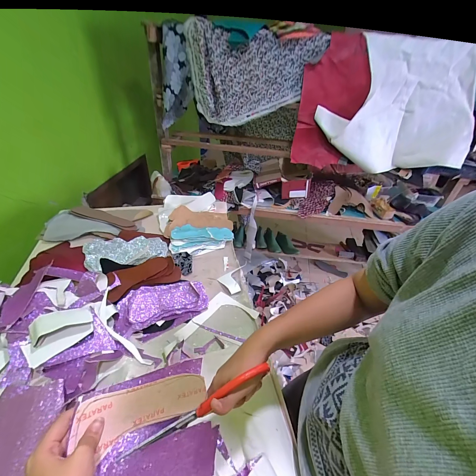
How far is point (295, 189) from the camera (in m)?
1.257
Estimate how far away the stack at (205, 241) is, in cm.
81.5
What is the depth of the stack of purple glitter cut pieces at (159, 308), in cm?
60.3
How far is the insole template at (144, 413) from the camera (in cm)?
30.9
